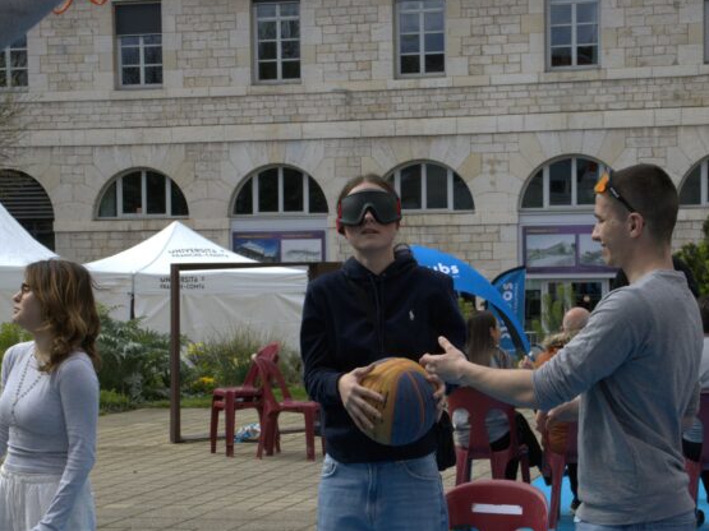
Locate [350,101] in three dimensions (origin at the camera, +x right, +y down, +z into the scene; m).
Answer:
(-0.09, -4.08, 32.15)

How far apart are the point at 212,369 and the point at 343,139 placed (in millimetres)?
11406

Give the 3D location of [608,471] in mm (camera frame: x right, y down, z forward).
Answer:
(722, 586, 3656)

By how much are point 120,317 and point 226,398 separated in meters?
10.2

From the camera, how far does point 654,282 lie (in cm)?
367

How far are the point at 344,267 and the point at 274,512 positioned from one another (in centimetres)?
620

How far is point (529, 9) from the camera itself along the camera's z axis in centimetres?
3112

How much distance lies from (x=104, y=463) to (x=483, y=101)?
19796 millimetres

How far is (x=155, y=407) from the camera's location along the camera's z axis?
20.0 m

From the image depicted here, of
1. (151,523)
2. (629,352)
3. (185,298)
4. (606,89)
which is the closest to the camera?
(629,352)

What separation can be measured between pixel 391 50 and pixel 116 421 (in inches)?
642

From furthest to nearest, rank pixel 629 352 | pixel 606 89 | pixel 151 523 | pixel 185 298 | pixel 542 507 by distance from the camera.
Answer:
pixel 606 89 > pixel 185 298 > pixel 151 523 > pixel 542 507 > pixel 629 352

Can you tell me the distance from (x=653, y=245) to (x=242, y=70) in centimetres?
2966

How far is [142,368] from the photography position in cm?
2081

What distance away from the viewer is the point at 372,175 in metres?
4.55

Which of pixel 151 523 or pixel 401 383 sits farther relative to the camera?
pixel 151 523

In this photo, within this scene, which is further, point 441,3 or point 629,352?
point 441,3

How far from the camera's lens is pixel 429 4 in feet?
105

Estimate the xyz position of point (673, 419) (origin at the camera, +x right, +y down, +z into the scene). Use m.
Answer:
(0.92, 0.44, 3.70)

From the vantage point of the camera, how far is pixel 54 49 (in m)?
33.6

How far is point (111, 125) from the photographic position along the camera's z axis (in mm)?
33464

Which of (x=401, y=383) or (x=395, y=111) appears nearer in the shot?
(x=401, y=383)

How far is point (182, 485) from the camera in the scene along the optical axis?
1175cm
